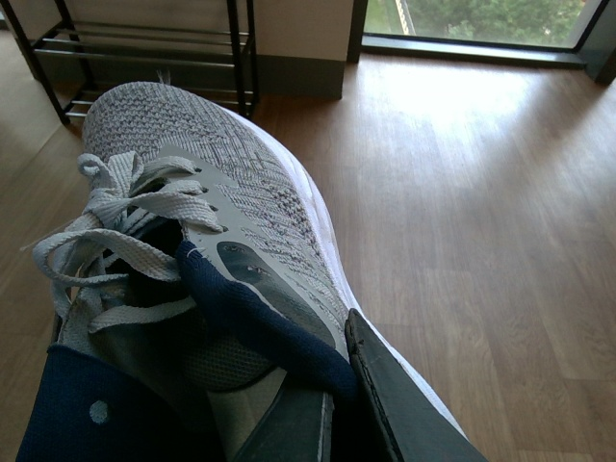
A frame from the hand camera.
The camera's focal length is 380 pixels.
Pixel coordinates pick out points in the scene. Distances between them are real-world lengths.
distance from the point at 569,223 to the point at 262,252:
38.1 inches
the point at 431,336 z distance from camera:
25.8 inches
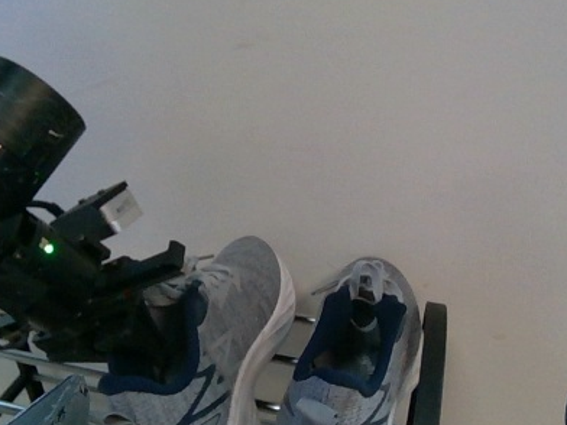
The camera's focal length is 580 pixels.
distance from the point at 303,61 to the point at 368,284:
7.6 inches
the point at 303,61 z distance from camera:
19.4 inches
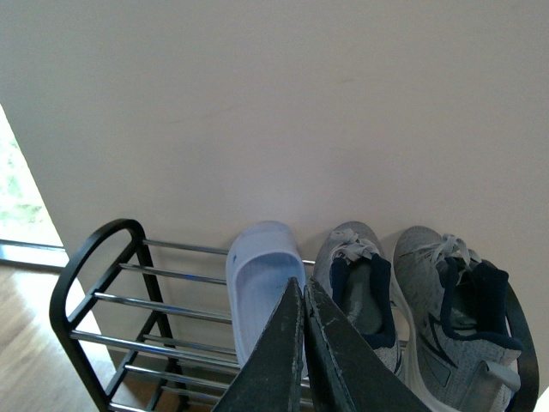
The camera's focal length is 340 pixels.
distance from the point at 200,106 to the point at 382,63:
9.3 inches
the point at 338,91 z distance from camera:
16.6 inches
